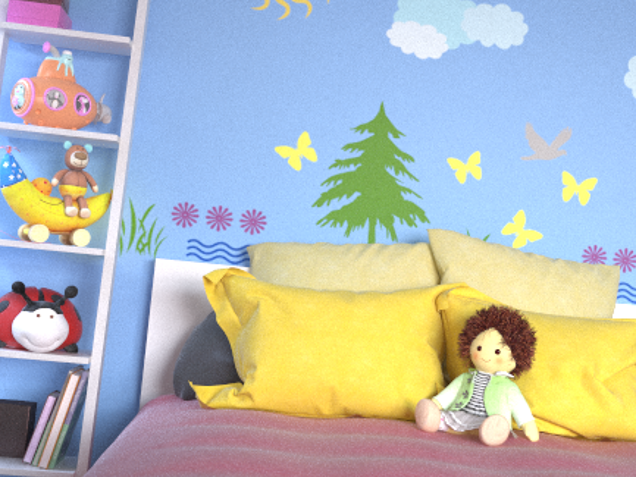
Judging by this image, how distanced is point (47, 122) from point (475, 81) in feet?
4.02

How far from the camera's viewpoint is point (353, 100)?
151 inches

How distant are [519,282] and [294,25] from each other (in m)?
1.02

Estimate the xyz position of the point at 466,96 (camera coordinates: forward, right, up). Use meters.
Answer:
(3.86, 0.44, 0.43)

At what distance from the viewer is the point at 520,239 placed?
3855 mm

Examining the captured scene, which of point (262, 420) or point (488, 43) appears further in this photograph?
point (488, 43)

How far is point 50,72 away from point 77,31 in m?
0.13

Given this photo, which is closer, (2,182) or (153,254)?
(2,182)

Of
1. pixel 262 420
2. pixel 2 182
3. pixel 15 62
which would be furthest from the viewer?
pixel 15 62

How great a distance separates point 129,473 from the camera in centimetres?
225

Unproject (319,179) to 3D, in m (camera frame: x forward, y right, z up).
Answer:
(3.83, 0.01, 0.17)

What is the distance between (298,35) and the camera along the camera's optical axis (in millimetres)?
3839

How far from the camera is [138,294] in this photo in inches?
150

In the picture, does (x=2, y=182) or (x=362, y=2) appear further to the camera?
(x=362, y=2)

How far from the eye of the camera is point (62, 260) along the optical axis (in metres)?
3.79

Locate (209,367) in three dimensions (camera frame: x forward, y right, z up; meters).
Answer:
(3.39, -0.27, -0.33)

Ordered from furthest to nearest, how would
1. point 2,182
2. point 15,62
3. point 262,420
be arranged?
point 15,62 → point 2,182 → point 262,420

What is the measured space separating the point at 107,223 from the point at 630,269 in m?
1.54

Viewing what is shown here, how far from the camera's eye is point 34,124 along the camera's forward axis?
3578mm

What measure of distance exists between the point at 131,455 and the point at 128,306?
1334 mm

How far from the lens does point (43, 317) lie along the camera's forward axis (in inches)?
135

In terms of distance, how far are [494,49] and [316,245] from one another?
826 millimetres

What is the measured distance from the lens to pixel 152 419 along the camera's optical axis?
3.12 meters
